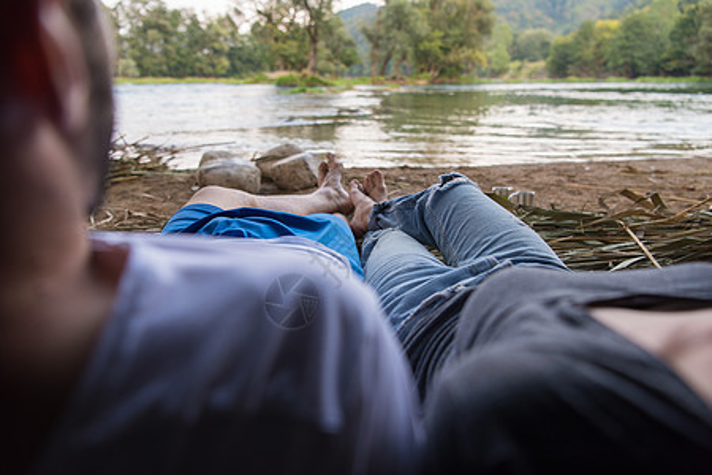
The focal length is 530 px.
Query: How much distance separates the camera from the large rock seen at column 228, row 171? Don't use digits.
Result: two hundred eleven centimetres
